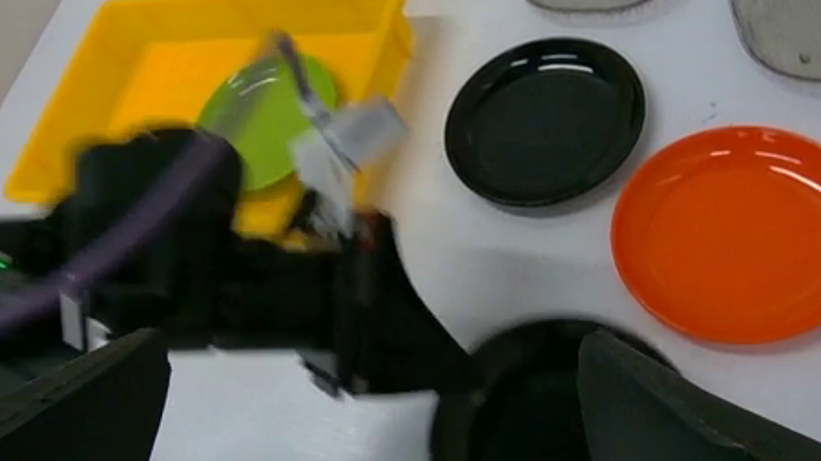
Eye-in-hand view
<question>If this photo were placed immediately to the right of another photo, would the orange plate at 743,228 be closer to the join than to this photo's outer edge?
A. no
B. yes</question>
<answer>A. no</answer>
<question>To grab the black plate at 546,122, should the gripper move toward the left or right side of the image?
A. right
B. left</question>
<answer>A. right</answer>
